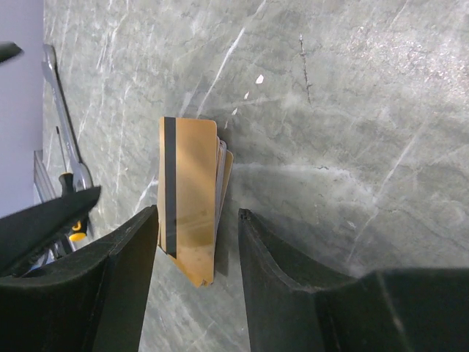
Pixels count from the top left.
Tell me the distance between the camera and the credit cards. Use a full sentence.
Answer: The range from the camera to the credit cards is 0.162 m.
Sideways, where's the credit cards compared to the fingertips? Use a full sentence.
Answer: To line the gripper up with the credit cards, it needs to move 0.004 m left.
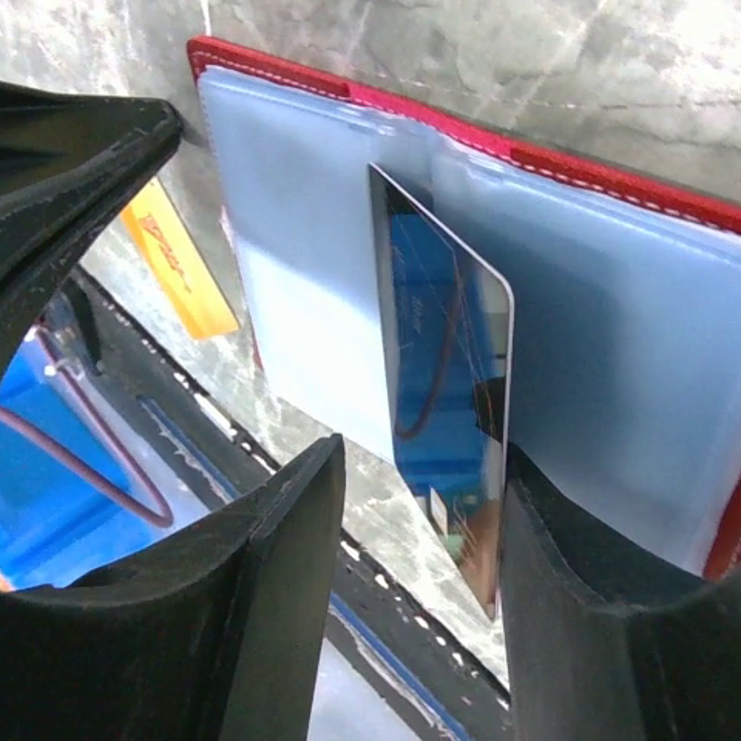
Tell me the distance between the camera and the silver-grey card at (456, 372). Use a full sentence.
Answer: The range from the camera to the silver-grey card at (456, 372) is 0.139 m.
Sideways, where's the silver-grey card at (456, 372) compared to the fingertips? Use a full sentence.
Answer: To line the gripper up with the silver-grey card at (456, 372), it needs to move 0.009 m right.
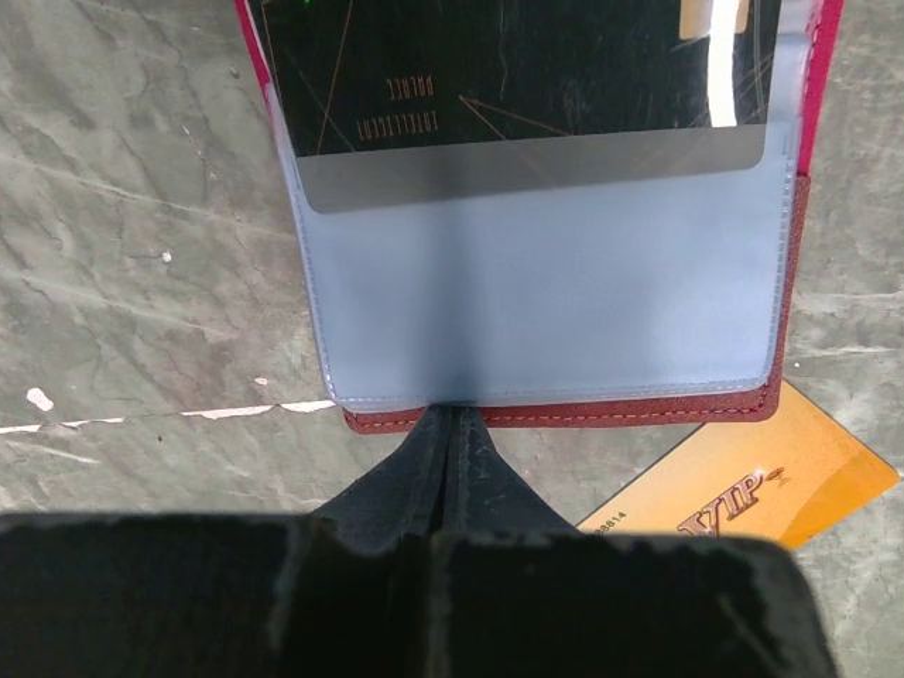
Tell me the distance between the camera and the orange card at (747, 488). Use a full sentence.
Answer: The range from the camera to the orange card at (747, 488) is 0.163 m.
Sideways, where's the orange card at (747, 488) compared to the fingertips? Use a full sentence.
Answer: To line the gripper up with the orange card at (747, 488), it needs to move 0.078 m right.
